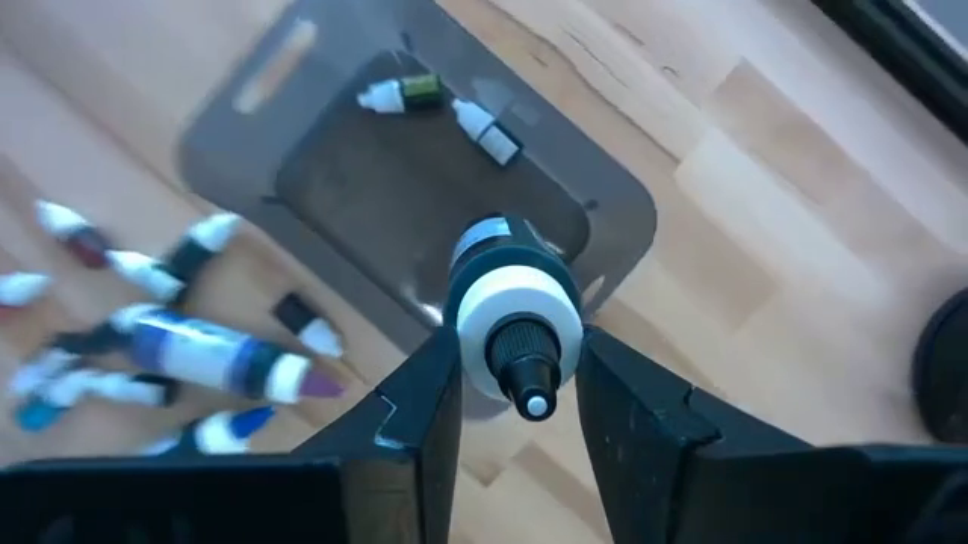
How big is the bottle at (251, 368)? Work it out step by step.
Real size ≈ 13.8 cm
Endpoints: (117, 327), (336, 395)
Apparent size = √((336 − 117)² + (395 − 327)²) = 229 px
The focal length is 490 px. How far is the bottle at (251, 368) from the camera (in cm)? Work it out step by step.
Distance = focal length × real size ÷ apparent size = 490 × 13.8 ÷ 229 = 29.5 cm
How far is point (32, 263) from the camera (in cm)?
30.5
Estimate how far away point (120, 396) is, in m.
0.30
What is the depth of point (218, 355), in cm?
27.7
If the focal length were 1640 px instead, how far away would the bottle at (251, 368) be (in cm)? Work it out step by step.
Distance = focal length × real size ÷ apparent size = 1640 × 13.8 ÷ 229 = 98.8 cm
